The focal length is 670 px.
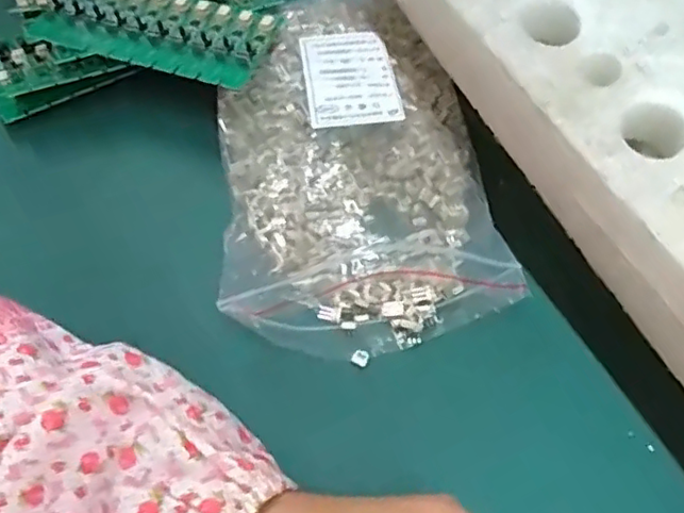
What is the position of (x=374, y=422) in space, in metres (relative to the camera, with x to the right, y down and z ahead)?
(0.018, 0.088, 0.358)

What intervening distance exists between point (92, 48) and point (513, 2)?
9.75 inches

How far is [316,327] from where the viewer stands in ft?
1.157

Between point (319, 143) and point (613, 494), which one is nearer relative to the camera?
point (613, 494)

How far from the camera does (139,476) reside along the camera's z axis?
25.0cm

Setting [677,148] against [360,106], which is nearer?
[677,148]

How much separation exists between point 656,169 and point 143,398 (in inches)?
8.60

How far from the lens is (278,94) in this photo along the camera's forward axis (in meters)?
0.397

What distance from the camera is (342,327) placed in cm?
35.2

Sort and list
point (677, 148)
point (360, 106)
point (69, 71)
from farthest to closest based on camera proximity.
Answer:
1. point (69, 71)
2. point (360, 106)
3. point (677, 148)

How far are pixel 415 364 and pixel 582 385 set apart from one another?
0.280 feet

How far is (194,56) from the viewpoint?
0.391 m

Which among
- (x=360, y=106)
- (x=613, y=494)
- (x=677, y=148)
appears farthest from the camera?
(x=360, y=106)

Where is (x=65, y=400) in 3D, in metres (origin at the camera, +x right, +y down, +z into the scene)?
(-0.104, 0.054, 0.261)

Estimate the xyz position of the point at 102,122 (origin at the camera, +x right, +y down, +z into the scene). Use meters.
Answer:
(-0.150, -0.085, 0.435)

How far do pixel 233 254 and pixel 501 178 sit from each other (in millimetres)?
172

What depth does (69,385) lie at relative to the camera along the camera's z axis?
0.264 meters

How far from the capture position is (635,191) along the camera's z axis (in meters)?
0.253

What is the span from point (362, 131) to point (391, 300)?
109 millimetres

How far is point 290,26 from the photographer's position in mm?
411

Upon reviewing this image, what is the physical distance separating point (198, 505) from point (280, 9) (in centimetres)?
29.8

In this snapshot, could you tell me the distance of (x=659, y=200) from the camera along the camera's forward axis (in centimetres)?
25.1
